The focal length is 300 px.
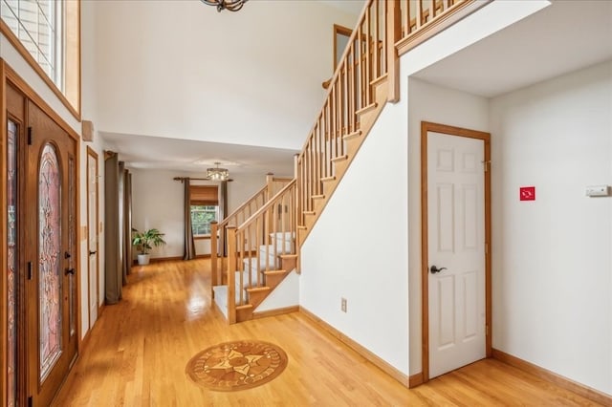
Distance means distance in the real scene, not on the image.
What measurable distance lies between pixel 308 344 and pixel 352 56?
298 centimetres

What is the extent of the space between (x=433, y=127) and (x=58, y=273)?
3.11 m

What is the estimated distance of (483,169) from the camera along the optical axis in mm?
2652

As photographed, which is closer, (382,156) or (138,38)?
(382,156)

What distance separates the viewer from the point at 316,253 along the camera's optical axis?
140 inches

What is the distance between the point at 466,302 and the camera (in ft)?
8.41

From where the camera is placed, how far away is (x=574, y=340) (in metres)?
2.18

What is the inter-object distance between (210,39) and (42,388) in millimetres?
4213

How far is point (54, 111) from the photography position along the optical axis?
2.14 m

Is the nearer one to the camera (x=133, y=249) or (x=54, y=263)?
(x=54, y=263)

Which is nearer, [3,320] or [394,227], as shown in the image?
[3,320]

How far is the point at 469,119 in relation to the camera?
8.43 ft

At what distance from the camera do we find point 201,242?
8344 millimetres

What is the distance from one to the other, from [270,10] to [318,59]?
105 centimetres

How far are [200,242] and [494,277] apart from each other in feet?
24.0

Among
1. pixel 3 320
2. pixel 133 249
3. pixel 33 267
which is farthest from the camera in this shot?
pixel 133 249

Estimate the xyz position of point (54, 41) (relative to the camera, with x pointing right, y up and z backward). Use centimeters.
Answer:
(-214, 138, -254)

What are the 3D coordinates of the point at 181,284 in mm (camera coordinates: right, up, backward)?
(-2264, -1466, -5426)

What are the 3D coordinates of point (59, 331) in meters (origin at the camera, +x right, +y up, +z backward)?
(-1.87, -0.97, -2.27)

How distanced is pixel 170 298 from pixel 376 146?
12.6ft

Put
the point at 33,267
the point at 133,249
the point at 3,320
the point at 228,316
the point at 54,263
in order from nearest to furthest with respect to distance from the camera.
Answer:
the point at 3,320 < the point at 33,267 < the point at 54,263 < the point at 228,316 < the point at 133,249

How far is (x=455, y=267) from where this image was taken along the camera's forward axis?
8.20ft

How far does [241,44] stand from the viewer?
444cm
